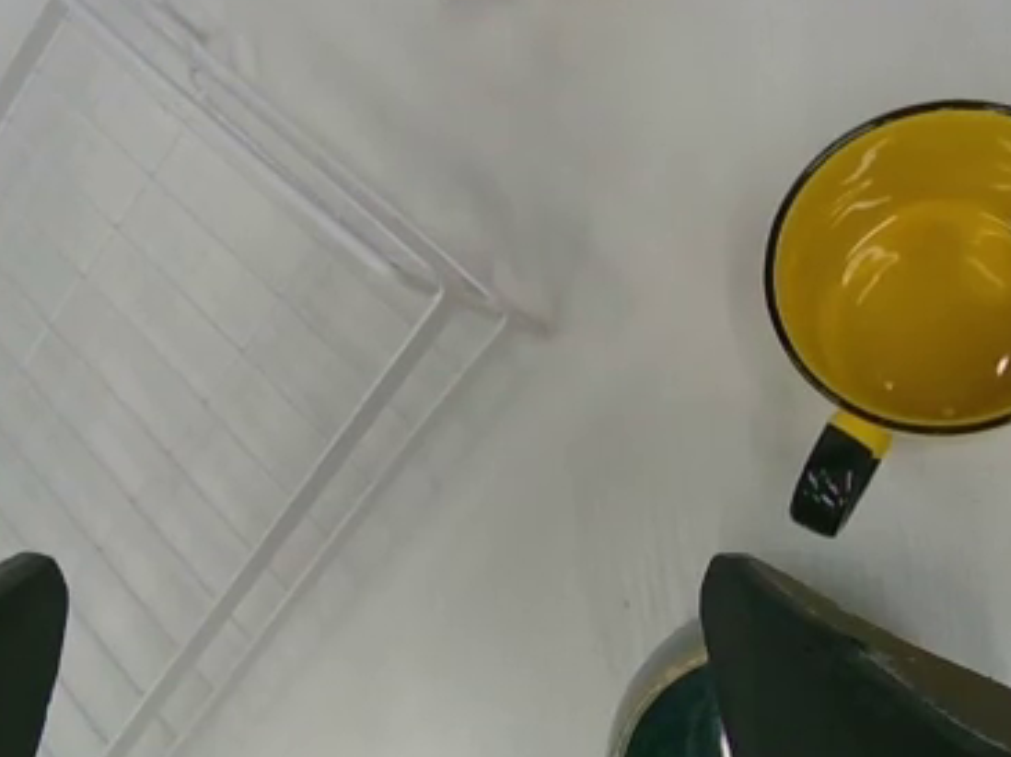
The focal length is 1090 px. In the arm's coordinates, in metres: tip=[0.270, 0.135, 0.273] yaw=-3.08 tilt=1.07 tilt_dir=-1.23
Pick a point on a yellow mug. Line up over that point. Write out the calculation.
Yellow mug: at (948, 274)
Going straight down, the gripper lands at: (718, 571)
Offset right in the picture ≈ 0.078 m
Offset up in the picture ≈ 0.096 m
Picture right, in the arm's axes = (cos(yaw), sin(yaw)) = (cos(-3.08), sin(-3.08)) = (-0.998, -0.062)
Picture up, in the arm's axes = (-sin(yaw), cos(yaw)) = (0.062, -0.998)
Move = offset right · picture right + offset up · picture up = 0.078 · (-0.998, -0.062) + 0.096 · (0.062, -0.998) = (-0.072, -0.101) m
Goal = tip + move = (0.270, 0.135) + (-0.072, -0.101) = (0.198, 0.034) m
Length of the move = √((-0.072)² + (-0.101)²) = 0.124 m
Lined up already (within 0.02 m)? 0.124 ≥ 0.02, so no
